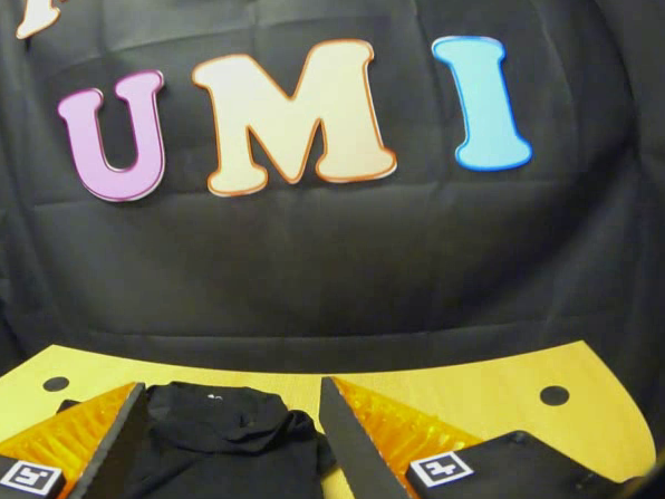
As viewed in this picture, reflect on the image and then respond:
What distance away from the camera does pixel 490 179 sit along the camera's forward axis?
643mm

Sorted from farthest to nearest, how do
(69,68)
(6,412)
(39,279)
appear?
1. (39,279)
2. (69,68)
3. (6,412)

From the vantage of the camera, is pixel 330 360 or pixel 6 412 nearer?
pixel 6 412

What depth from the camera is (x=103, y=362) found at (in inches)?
22.16

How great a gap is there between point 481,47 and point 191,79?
0.592m

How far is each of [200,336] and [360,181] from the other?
485 mm

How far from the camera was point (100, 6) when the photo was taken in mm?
544

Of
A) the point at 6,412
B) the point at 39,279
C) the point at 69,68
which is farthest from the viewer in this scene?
the point at 39,279

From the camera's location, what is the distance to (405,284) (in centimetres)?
70.1

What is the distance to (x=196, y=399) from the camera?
44.2cm

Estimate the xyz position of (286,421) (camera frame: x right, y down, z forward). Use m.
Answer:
(-0.039, 0.213, 0.363)

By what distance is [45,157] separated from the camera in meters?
0.650

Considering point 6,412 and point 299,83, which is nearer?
point 6,412

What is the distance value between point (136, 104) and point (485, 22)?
30.36 inches

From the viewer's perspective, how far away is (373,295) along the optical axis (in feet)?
2.318

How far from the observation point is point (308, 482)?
0.301 m

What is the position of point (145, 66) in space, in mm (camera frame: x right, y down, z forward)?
(-354, -440, 602)

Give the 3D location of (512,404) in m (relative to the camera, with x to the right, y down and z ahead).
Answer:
(0.268, 0.230, 0.422)

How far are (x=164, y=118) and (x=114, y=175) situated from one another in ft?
0.595

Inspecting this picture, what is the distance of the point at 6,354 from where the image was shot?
0.706 metres

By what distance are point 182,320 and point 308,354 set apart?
0.921ft

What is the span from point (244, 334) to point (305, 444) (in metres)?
0.400
